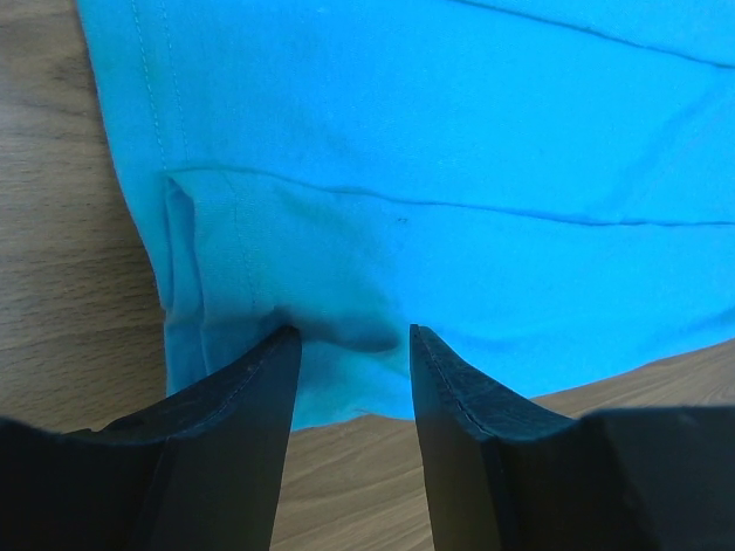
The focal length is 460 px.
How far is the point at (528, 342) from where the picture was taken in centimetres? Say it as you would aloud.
Twenty-one centimetres.
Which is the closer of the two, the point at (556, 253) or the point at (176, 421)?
The point at (176, 421).
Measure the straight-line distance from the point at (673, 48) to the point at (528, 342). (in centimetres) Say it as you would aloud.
Fourteen centimetres.
